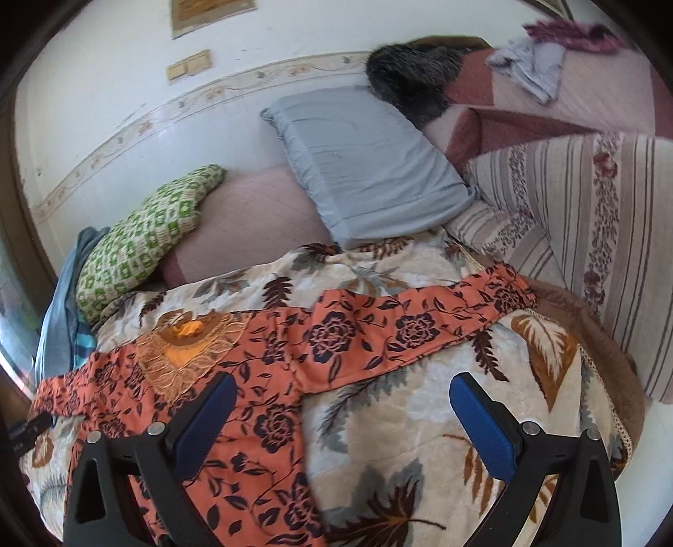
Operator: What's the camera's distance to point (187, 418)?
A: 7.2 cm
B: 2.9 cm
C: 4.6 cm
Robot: A: 7.2 cm
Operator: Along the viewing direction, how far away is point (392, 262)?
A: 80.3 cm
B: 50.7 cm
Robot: B: 50.7 cm
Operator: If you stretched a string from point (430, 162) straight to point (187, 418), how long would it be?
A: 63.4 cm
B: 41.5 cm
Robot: A: 63.4 cm
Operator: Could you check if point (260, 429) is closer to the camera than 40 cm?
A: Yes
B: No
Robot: A: Yes
